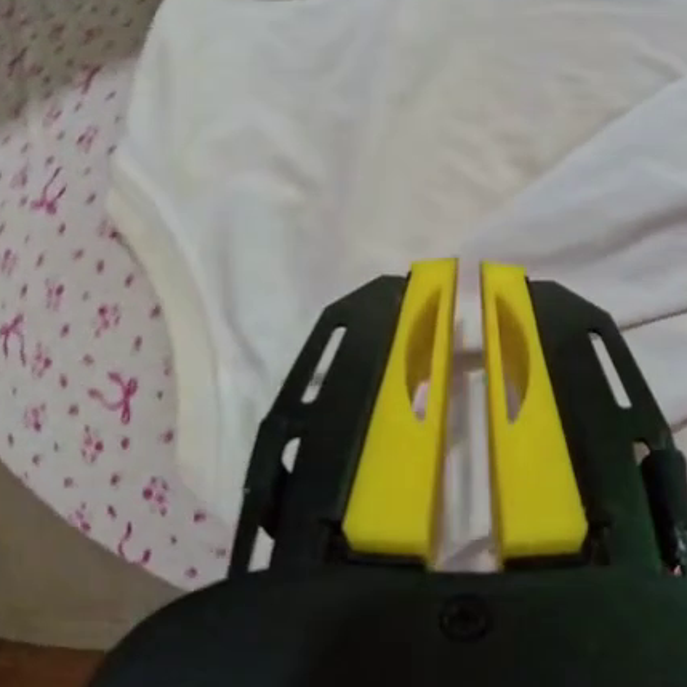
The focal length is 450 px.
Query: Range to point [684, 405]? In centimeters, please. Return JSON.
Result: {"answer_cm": 20.6}
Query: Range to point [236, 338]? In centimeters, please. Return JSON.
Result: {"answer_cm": 24.5}
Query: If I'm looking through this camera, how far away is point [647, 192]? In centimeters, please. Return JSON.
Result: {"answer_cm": 20.8}
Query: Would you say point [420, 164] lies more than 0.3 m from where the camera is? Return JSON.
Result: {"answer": false}
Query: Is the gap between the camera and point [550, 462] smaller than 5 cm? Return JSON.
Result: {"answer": false}
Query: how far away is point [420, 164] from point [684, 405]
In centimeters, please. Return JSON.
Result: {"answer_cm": 21.1}
